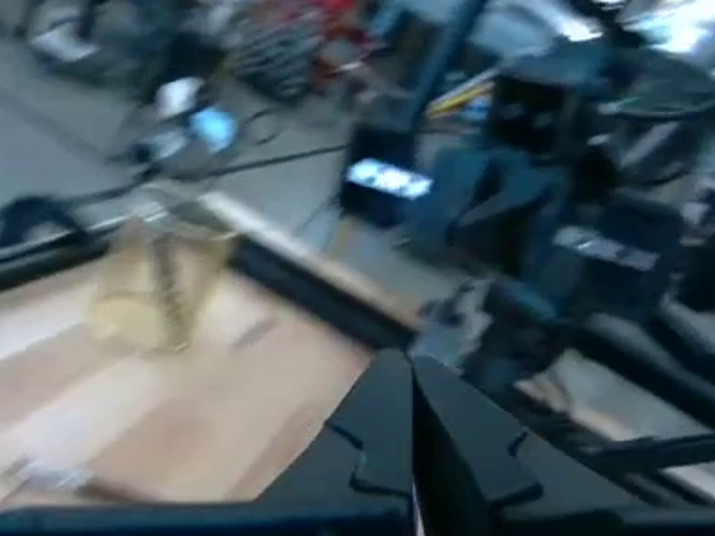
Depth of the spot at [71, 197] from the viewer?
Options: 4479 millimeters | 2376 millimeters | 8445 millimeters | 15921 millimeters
2376 millimeters
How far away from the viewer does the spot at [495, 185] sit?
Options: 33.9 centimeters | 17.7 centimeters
33.9 centimeters
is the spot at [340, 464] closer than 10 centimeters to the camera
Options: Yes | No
Yes
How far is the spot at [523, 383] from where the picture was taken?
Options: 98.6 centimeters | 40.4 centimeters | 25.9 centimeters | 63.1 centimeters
63.1 centimeters
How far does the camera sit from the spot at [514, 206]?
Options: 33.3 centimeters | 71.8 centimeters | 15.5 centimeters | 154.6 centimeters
33.3 centimeters
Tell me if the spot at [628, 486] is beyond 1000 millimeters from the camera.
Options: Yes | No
No
